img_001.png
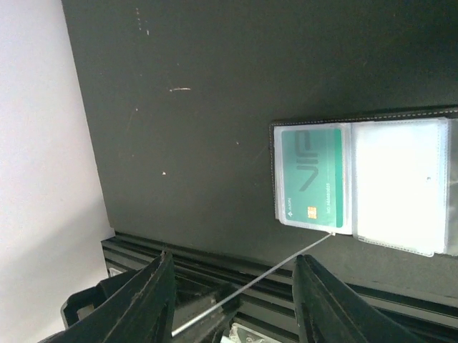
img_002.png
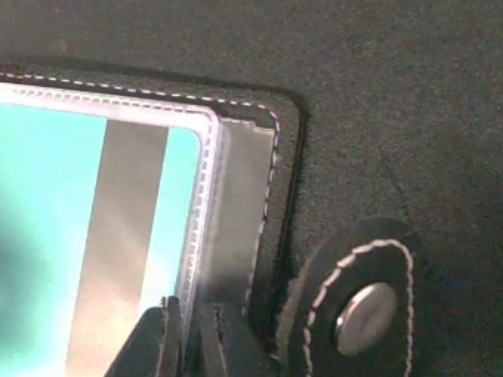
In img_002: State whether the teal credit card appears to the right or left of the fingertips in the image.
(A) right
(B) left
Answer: B
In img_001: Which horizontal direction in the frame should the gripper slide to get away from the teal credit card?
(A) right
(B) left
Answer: B
